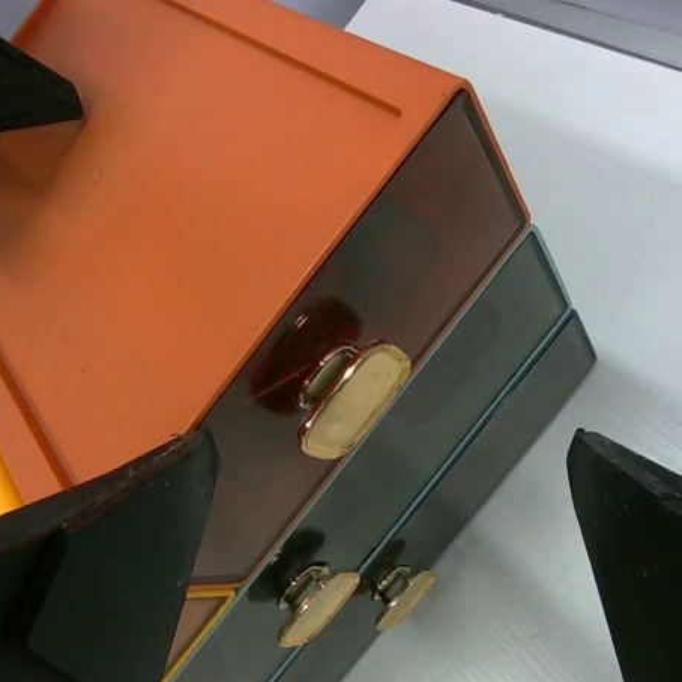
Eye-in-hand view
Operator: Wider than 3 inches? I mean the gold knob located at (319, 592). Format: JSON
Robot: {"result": false}
